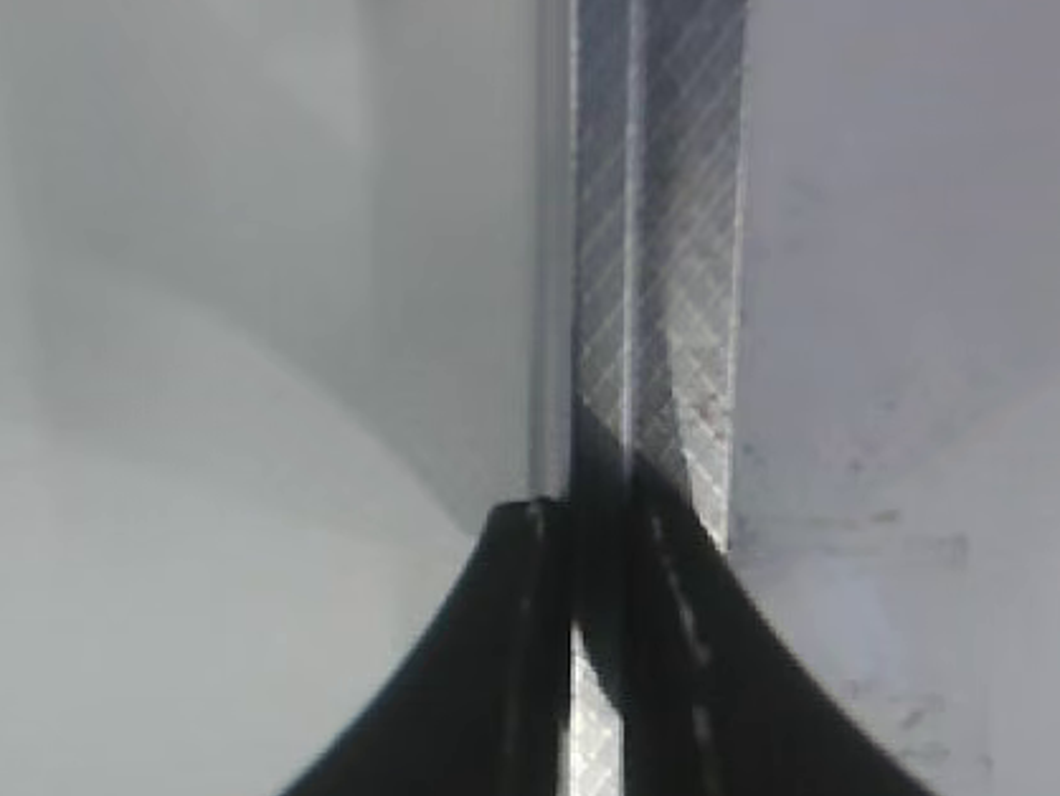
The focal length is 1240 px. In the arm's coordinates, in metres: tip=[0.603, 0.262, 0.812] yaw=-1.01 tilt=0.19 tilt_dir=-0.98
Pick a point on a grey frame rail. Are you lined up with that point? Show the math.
Grey frame rail: at (660, 105)
Going straight down, the gripper lands at: (567, 509)
Gap right in the image ≈ 0.009 m
Gap up in the image ≈ 0.044 m
Image right, in the arm's axes = (cos(yaw), sin(yaw)) = (cos(-1.01), sin(-1.01)) = (0.532, -0.847)
Image up, in the arm's axes = (-sin(yaw), cos(yaw)) = (0.847, 0.532)
Move = gap right · image right + gap up · image up = 0.009 · (0.532, -0.847) + 0.044 · (0.847, 0.532) = (0.042, 0.016) m
New position = tip + move = (0.603, 0.262) + (0.042, 0.016) = (0.645, 0.278) m
Length of the move = √(0.042² + 0.016²) = 0.045 m
Lined up (within 0.02 m)? 0.045 ≥ 0.02, so no
